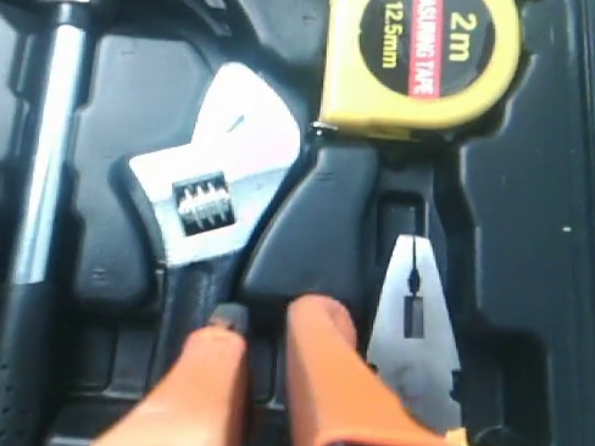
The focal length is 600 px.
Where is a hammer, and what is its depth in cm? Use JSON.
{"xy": [66, 138], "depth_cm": 16.9}
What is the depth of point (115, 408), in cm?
15.9
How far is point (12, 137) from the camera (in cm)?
16.7
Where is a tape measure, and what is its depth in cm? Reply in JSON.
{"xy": [427, 42], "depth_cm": 17.2}
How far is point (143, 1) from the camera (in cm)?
18.5
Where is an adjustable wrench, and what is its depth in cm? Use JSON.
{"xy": [204, 205], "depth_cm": 16.6}
